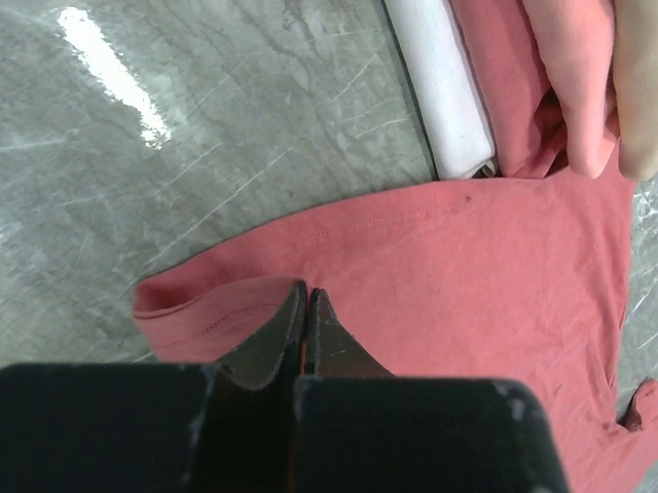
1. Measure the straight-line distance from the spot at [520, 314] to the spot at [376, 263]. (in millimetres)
about 163 millimetres
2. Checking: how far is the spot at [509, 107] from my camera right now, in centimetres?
about 20.8 centimetres
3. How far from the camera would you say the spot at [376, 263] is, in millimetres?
about 244 millimetres
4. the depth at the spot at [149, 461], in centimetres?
about 2.9 centimetres
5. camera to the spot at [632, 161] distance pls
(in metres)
about 0.223 metres
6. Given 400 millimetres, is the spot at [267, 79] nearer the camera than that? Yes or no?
yes
